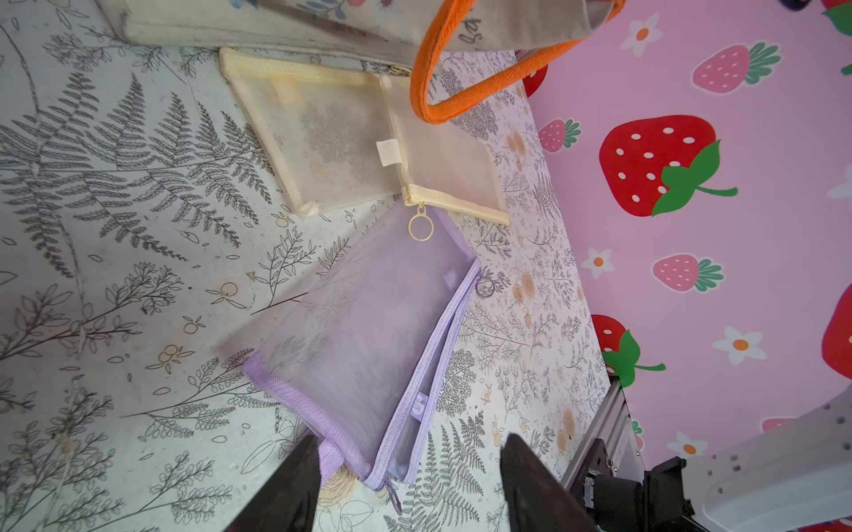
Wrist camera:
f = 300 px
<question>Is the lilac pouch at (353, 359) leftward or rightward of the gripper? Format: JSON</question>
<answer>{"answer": "left"}</answer>
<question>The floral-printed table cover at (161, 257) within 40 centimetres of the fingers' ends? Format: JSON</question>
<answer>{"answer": true}</answer>
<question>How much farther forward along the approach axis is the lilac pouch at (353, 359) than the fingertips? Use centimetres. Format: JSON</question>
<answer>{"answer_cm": 11.2}</answer>
